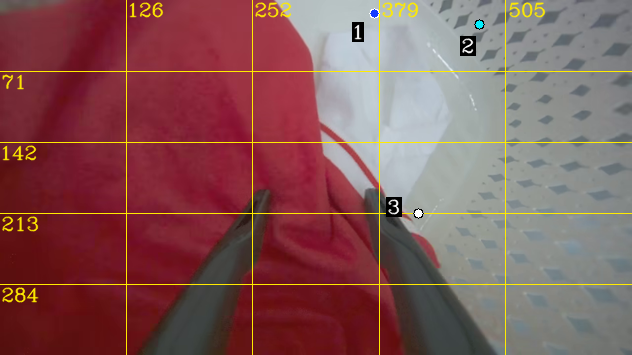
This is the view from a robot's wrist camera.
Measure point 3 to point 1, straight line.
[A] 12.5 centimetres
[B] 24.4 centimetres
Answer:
[A] 12.5 centimetres
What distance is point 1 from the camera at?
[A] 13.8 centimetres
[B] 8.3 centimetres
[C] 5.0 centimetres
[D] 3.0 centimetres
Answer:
[A] 13.8 centimetres
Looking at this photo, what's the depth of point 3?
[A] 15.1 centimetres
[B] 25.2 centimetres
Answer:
[A] 15.1 centimetres
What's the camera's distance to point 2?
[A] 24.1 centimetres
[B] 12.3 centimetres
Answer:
[B] 12.3 centimetres
